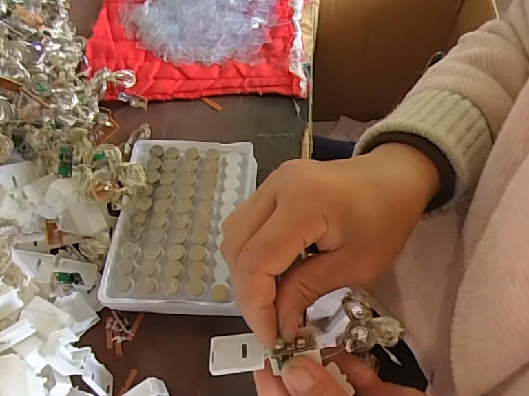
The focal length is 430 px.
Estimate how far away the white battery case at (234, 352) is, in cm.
21.9
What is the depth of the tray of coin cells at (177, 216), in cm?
32.0
